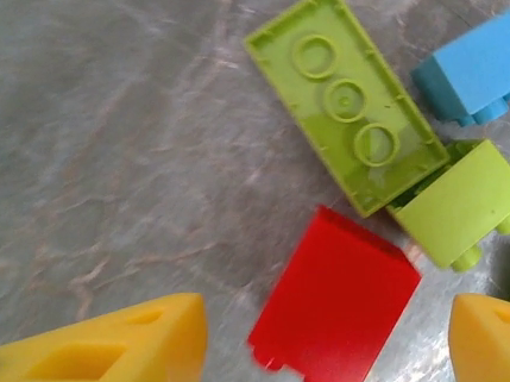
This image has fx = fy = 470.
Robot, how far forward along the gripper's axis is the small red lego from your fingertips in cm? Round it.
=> 2
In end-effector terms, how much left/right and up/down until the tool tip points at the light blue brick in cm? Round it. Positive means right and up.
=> +5, +4
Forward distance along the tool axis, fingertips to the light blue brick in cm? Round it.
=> 5
